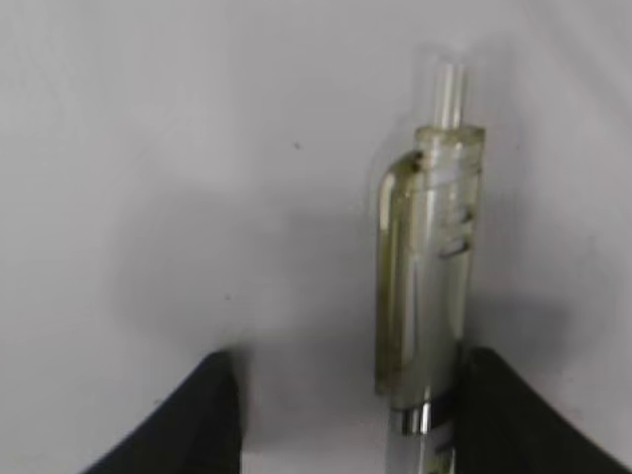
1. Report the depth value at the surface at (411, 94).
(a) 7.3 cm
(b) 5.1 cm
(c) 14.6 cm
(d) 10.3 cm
d
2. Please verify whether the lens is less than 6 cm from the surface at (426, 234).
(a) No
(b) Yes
a
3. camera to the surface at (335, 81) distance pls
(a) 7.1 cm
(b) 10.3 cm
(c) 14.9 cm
b
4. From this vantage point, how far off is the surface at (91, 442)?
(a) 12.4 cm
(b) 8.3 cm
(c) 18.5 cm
a
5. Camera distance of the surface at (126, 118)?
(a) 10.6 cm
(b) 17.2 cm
a
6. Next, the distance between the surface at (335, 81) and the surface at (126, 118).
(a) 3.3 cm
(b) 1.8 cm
a
